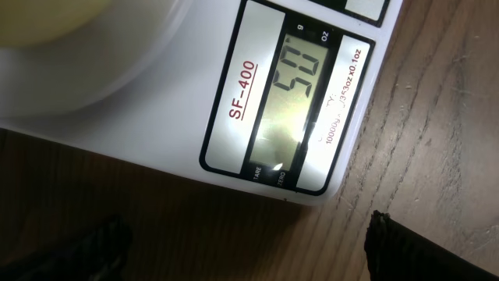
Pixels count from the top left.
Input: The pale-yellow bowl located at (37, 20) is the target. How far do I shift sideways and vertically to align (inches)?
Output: Left: 2.4 in, up: 2.8 in
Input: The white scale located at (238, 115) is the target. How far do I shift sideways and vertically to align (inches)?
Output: Left: 0.2 in, up: 1.5 in
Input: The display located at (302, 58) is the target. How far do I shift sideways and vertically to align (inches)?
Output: Right: 0.8 in, up: 2.3 in
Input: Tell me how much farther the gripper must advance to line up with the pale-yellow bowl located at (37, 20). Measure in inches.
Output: 0.4 in
